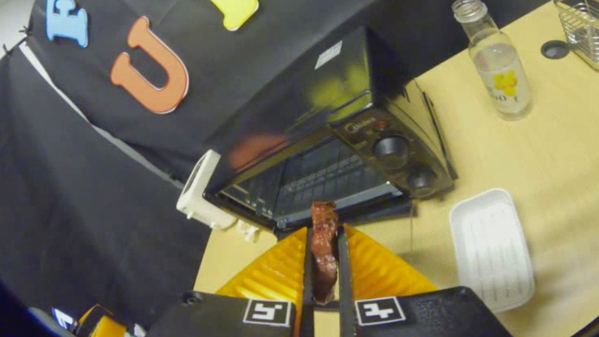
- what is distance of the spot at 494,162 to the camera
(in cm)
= 26.4
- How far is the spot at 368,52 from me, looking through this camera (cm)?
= 27.5
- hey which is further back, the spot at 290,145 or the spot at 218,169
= spot at 218,169
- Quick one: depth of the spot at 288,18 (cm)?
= 50.6
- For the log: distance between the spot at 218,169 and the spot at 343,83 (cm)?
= 26.3
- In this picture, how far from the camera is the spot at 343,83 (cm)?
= 26.8
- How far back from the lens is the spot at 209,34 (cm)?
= 56.1
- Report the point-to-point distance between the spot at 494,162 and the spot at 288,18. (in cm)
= 54.0
